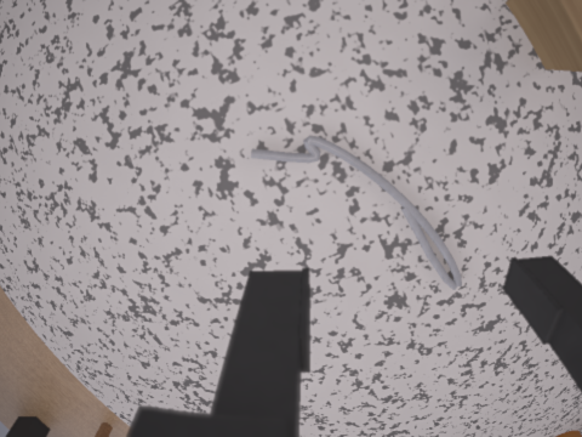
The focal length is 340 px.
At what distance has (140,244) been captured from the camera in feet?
0.52

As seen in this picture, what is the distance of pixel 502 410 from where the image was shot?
0.20 m

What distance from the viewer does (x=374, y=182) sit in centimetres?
13.5

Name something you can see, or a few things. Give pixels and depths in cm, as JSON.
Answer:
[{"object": "block", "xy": [575, 32], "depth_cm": 7.2}]

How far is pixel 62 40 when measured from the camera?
119 mm

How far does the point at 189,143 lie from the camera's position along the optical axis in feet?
0.45

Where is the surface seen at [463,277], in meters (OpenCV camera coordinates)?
(0.085, 0.029, 0.150)

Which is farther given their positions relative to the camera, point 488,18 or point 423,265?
point 423,265

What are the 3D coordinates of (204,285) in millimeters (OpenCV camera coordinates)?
(-44, 34, 164)

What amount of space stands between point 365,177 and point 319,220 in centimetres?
2.7

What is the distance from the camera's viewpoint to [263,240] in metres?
0.15

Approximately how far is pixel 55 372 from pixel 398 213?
2232 millimetres

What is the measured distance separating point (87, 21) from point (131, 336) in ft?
0.58

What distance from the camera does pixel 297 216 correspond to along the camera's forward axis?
0.14 meters

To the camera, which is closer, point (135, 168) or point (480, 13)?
point (480, 13)

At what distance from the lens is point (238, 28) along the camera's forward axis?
115 millimetres
